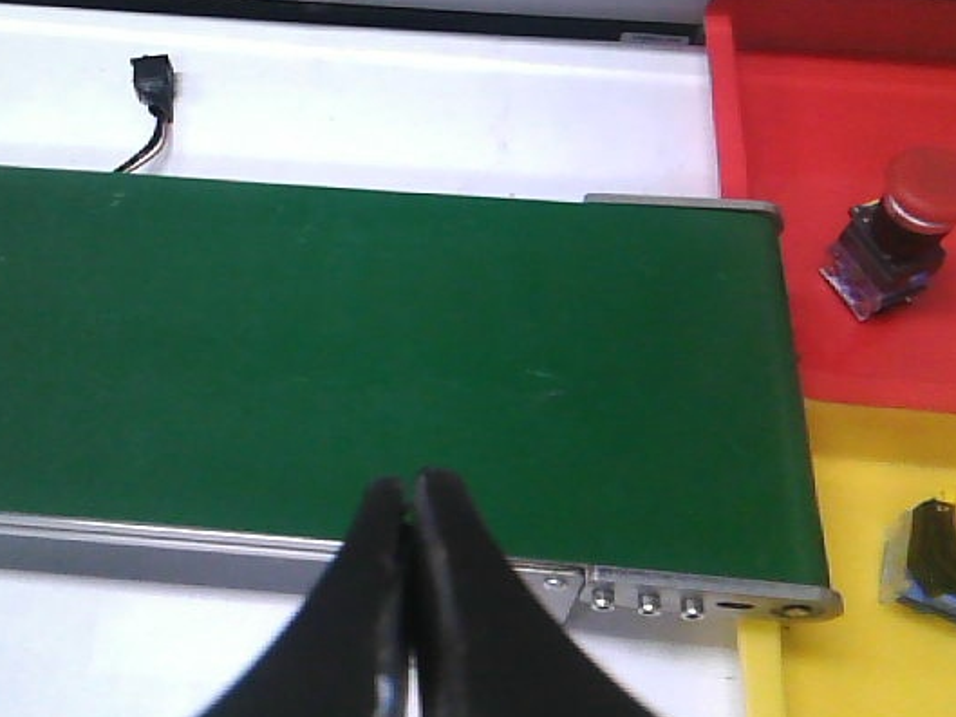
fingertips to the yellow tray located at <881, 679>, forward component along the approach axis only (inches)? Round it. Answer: Roughly 6 inches ahead of the tips.
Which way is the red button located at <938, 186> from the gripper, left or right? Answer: Right, no doubt.
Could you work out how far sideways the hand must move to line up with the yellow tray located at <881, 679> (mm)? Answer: Best guess: 167 millimetres right.
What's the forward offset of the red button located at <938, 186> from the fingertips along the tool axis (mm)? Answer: 248 millimetres ahead.
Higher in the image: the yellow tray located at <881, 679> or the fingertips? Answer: In the image, the fingertips appear higher than the yellow tray located at <881, 679>.
